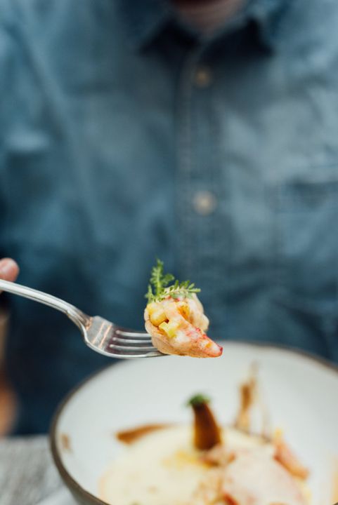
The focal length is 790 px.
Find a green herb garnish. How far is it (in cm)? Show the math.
Location: (164, 287)
Edges: (150, 281), (199, 292)
Span in pixels = √((199 − 150)² + (292 − 281)²) = 50 px
Real span ≈ 2.9 cm
Distance from the camera = focal length × real span / span in pixels = 790 × 2.9 / 50 = 45.8 cm
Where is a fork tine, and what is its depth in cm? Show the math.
Location: (135, 355)
Edges: (109, 355), (164, 354)
Span in pixels = √((164 − 109)² + (355 − 354)²) = 55 px
Real span ≈ 3.2 cm
Distance from the camera = focal length × real span / span in pixels = 790 × 3.2 / 55 = 46.0 cm
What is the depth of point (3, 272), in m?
0.466
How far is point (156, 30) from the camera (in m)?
0.689
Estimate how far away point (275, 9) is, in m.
0.706
